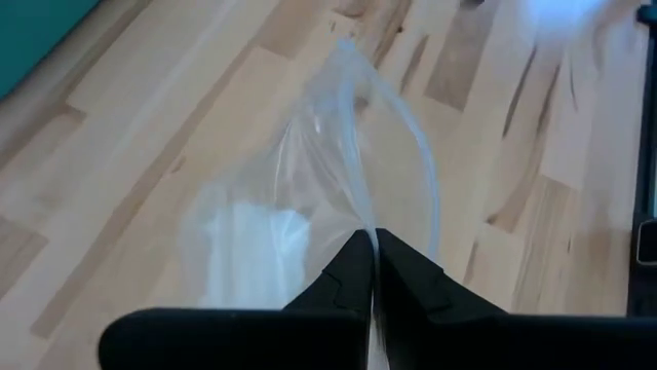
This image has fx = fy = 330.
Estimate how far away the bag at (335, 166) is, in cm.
29.4
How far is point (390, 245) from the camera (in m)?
0.089
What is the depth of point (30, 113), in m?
0.280
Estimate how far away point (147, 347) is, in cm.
3.6
